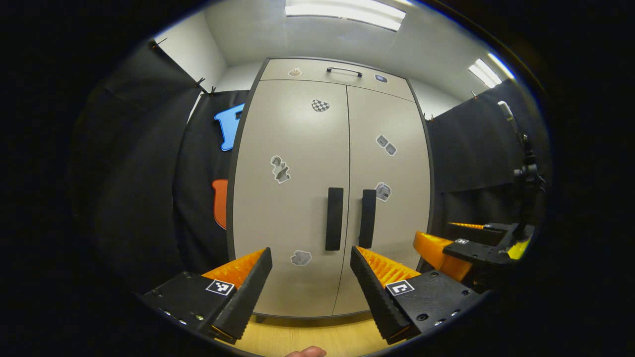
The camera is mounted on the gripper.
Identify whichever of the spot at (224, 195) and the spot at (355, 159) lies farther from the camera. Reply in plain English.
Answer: The spot at (224, 195), it's more distant.
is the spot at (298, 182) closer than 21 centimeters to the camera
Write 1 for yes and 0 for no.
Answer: 0
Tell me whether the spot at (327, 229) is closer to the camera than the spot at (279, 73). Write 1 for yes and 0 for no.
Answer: 1
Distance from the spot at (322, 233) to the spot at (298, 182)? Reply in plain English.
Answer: About 13.0 centimeters apart.
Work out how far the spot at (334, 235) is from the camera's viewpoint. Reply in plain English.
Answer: It's 28.7 centimeters away.
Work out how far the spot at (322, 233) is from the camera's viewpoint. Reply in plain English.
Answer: Somewhere near 31.1 centimeters.
